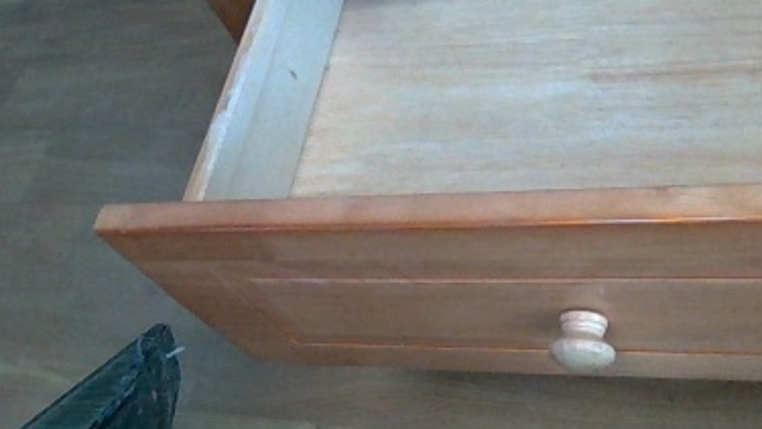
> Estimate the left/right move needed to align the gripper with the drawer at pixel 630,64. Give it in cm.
right by 9.6
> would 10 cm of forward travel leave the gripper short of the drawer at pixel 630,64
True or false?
True.
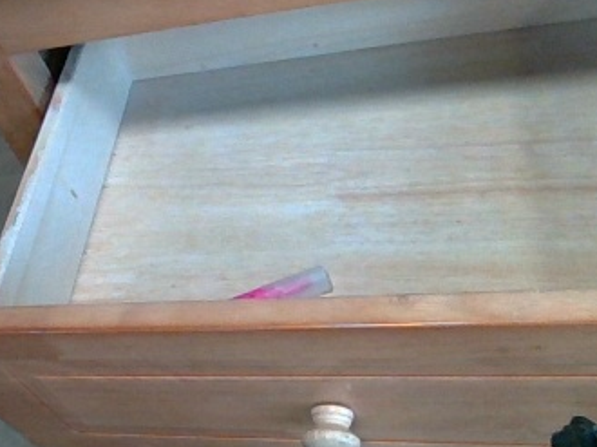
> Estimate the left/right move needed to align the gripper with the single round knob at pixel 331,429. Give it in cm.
right by 5.1
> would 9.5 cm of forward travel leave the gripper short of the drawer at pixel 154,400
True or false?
True.
